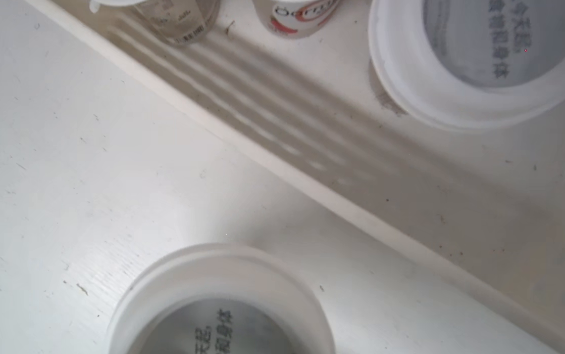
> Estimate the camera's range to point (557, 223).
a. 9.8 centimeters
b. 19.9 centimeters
b
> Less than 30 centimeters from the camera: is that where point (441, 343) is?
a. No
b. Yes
b
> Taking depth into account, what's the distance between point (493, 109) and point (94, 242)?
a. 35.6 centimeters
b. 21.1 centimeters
b
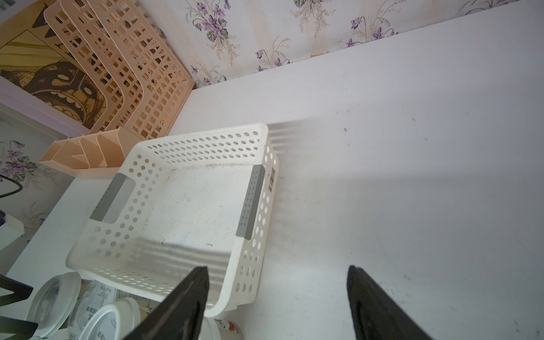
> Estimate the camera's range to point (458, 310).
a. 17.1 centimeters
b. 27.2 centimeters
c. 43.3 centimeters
a
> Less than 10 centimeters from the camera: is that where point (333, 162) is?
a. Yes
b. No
b
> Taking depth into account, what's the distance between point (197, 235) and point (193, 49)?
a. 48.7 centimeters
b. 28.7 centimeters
a
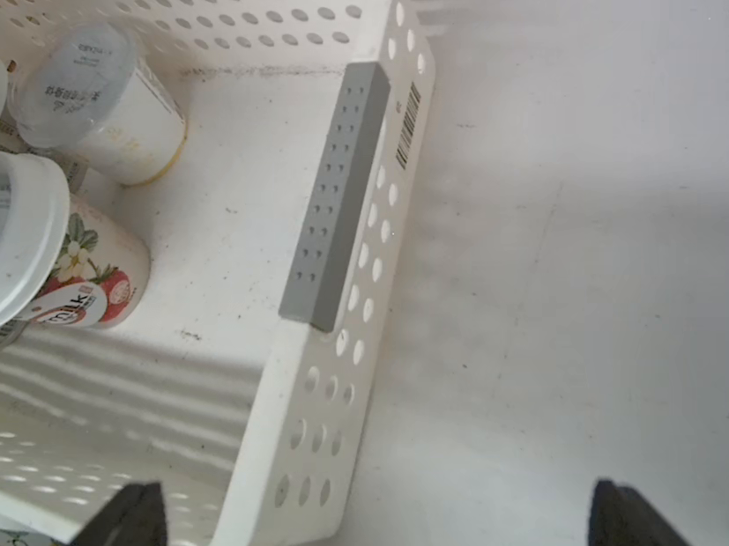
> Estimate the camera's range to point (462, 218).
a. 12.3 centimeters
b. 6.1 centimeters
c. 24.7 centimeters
c
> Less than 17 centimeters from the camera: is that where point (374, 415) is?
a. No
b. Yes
a
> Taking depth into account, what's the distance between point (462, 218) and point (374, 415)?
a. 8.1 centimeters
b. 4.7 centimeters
a
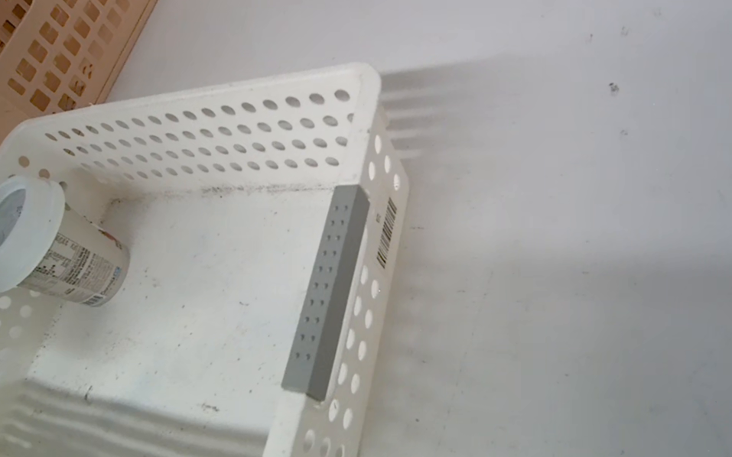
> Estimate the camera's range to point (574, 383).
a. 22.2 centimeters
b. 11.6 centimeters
a
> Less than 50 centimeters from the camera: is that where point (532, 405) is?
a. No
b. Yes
b
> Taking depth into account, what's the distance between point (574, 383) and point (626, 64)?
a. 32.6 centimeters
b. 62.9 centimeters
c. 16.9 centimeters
c
